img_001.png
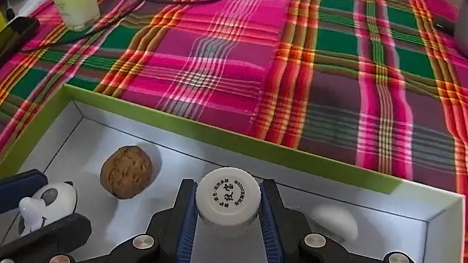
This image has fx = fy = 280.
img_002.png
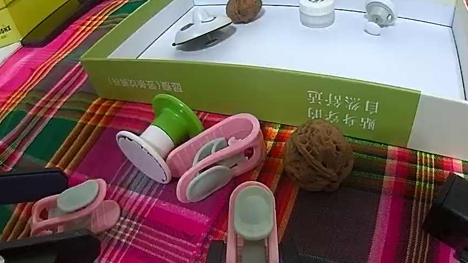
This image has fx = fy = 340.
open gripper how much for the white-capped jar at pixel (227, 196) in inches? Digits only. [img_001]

1

